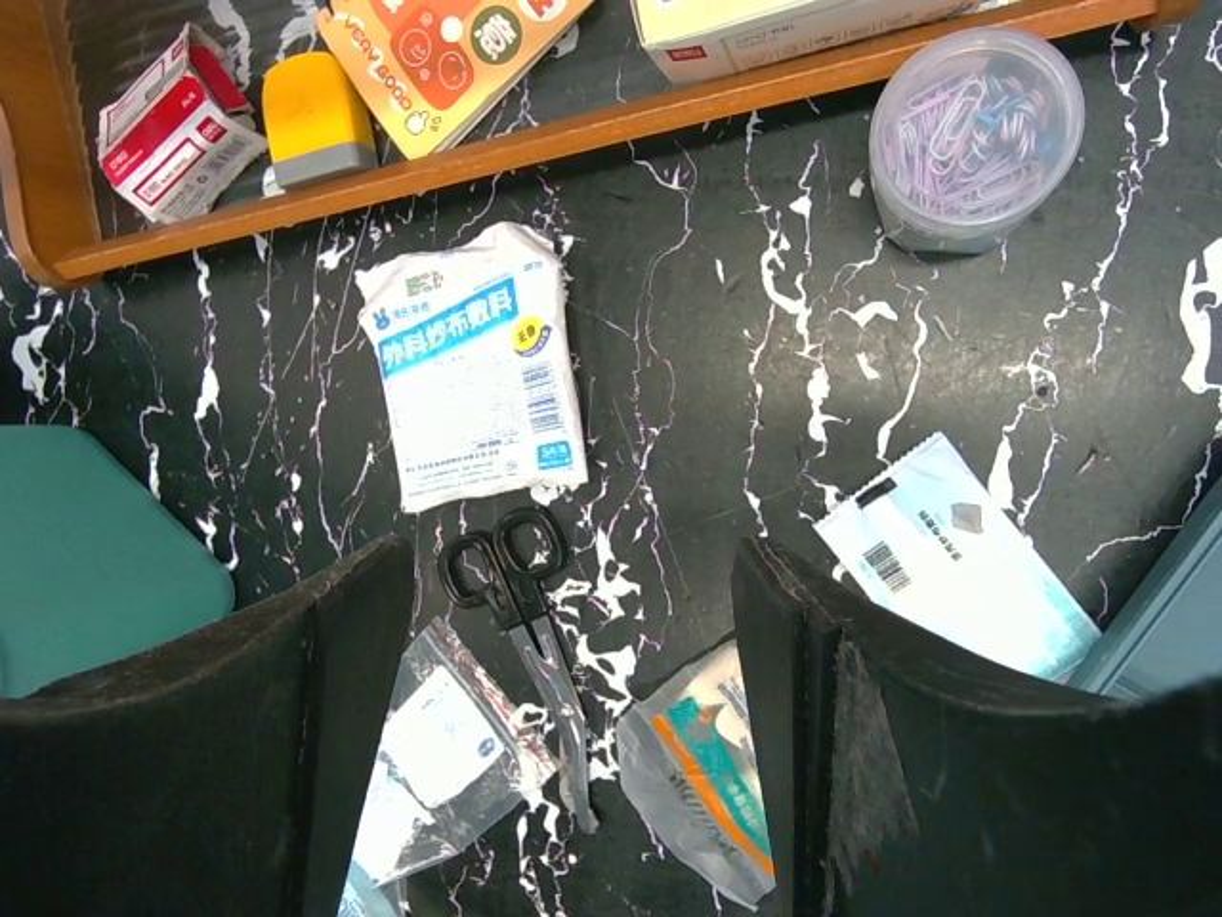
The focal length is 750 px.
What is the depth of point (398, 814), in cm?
34.6
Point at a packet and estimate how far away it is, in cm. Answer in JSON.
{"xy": [464, 323], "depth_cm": 31.7}
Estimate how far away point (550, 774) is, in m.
0.342
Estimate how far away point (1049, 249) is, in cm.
26.7
